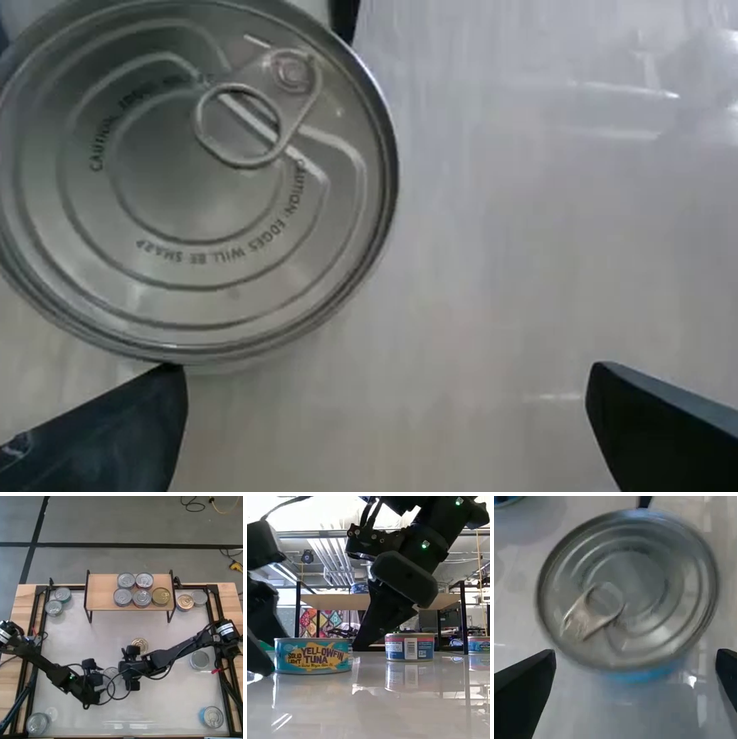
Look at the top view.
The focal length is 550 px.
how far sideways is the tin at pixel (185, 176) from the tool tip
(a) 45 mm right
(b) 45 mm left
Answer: b
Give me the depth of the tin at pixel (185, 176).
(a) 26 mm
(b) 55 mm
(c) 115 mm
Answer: c
